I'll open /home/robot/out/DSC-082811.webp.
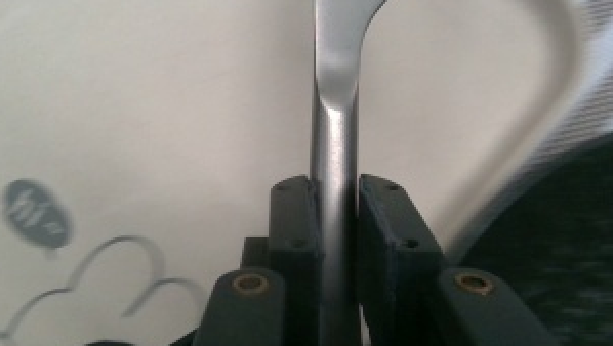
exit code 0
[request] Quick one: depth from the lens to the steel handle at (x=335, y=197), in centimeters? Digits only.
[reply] 10
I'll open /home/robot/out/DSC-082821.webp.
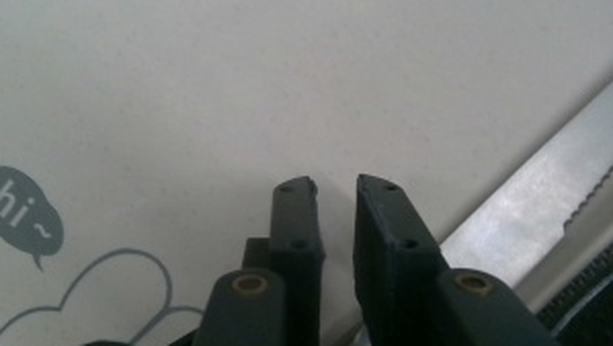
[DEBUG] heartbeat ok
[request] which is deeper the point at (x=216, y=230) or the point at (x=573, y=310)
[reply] point at (x=216, y=230)
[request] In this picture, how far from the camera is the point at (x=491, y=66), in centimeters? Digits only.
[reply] 13
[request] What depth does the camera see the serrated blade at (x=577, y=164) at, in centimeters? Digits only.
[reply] 12
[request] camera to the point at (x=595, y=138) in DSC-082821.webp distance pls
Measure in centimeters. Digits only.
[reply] 12
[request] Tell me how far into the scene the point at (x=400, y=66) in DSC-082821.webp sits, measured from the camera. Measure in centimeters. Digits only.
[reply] 13
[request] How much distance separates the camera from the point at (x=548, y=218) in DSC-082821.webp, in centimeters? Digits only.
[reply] 12
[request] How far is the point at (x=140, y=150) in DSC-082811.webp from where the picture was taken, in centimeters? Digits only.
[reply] 16
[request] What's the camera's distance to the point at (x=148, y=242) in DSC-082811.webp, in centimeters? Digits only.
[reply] 15
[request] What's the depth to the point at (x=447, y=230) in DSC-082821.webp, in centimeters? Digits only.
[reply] 12
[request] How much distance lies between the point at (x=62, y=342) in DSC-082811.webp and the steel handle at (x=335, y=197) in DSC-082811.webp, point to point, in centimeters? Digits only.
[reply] 12
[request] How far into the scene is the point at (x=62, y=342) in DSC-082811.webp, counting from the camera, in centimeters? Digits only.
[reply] 15
